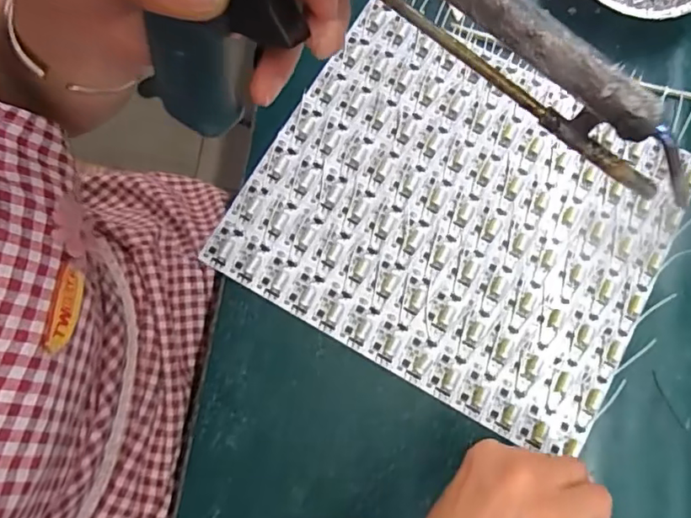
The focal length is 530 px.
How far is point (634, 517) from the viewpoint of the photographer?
34.0cm

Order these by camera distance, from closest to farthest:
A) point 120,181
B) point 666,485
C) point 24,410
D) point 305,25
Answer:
point 305,25 < point 24,410 < point 666,485 < point 120,181

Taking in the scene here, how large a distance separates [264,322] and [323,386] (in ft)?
0.194

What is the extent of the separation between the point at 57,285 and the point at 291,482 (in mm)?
188

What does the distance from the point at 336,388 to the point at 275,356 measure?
0.152 ft

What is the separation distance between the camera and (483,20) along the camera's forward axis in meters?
0.119

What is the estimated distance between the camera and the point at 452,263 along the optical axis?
0.370 m

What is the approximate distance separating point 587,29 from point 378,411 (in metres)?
0.326

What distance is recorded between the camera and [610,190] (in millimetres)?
359

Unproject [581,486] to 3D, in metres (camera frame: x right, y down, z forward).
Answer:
(0.128, 0.121, 0.286)

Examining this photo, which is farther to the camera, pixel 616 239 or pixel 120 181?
pixel 120 181

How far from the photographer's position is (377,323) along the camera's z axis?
374 millimetres

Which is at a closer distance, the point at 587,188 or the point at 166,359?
the point at 587,188

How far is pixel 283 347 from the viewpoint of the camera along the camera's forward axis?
0.383m

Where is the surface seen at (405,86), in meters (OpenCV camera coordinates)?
(0.047, -0.134, 0.390)

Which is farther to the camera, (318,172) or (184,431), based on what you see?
(184,431)

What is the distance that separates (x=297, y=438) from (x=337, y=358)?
0.180 ft

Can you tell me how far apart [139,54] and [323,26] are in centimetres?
9.4

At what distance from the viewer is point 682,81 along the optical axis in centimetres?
36.3

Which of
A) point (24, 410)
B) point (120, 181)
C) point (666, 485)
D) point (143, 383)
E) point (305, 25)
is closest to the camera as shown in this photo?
point (305, 25)

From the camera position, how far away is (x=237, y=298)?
39.1 centimetres

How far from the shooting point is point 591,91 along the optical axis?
0.385 ft

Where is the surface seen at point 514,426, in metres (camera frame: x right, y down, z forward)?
(0.113, 0.108, 0.351)
